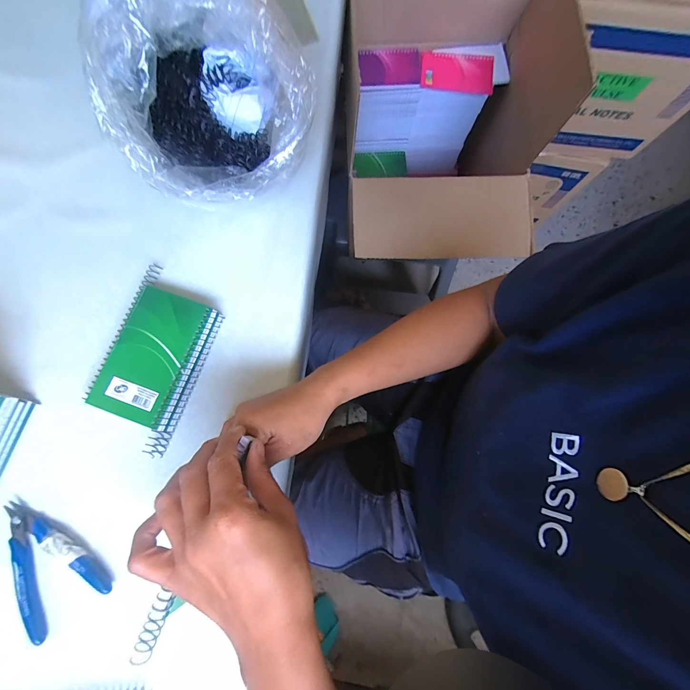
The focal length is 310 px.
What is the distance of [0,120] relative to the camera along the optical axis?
395 mm

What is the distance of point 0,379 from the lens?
323mm

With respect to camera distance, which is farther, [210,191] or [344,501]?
[344,501]

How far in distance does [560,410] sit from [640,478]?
2.22 inches

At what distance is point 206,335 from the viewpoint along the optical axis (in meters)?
0.319

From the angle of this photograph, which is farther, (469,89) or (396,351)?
(469,89)

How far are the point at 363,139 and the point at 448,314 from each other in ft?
1.749

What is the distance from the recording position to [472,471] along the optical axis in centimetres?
26.3

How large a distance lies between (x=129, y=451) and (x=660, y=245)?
17.83 inches

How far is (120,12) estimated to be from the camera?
0.759 feet

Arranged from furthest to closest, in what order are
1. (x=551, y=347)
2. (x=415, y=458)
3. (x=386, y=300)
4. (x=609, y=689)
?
(x=386, y=300)
(x=415, y=458)
(x=551, y=347)
(x=609, y=689)

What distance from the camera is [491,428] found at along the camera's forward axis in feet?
0.849

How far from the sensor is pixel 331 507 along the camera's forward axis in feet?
1.447

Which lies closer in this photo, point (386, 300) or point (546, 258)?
point (546, 258)

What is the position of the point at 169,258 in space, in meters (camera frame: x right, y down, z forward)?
(-0.200, -0.098, 0.355)

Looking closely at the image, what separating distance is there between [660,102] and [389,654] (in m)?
1.542

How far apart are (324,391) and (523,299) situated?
7.65 inches

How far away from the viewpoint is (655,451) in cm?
16.4

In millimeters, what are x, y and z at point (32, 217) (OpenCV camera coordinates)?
(-362, -148, 362)

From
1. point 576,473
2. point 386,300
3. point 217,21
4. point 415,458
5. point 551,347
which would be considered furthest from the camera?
point 386,300

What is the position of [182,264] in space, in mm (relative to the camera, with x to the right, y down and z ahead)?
(-184, -91, 354)

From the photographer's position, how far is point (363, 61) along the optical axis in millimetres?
568

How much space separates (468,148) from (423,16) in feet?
0.823
